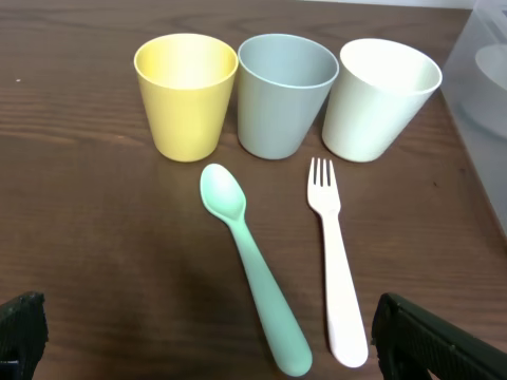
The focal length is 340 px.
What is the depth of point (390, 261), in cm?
24.5
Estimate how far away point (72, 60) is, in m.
0.393
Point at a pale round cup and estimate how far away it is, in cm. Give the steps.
Pixel: (379, 59)
Edges: (368, 160), (396, 42)
Apparent size = sqrt((396 - 368)^2 + (160 - 42)^2) = 121 px
Actual size ≈ 9.9 cm
Distance = focal length * actual size / apparent size = 340 * 9.9 / 121 = 27.8 cm
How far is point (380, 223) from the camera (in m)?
0.267
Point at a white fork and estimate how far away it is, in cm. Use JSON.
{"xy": [346, 338], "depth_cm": 20.2}
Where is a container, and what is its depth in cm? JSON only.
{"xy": [492, 67], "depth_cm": 28.5}
